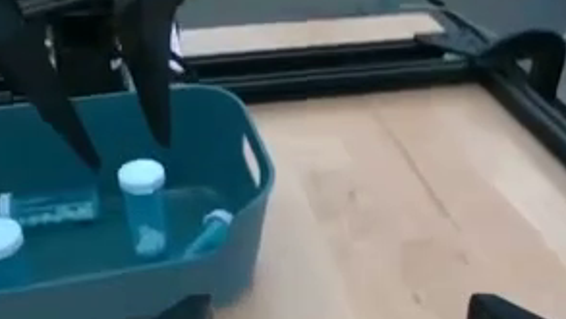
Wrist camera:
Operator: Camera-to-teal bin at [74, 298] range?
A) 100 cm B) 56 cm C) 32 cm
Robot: C
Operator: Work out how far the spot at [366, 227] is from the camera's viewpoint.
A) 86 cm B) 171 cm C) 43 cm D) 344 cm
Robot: C
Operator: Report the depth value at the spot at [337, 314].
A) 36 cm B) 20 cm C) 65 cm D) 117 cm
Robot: A
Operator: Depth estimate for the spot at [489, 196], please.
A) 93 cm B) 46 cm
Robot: B
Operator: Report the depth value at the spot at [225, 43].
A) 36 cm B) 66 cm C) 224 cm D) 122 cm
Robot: B
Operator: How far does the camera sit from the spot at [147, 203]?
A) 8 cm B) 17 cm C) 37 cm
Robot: C
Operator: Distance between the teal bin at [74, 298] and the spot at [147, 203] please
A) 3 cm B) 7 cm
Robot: B
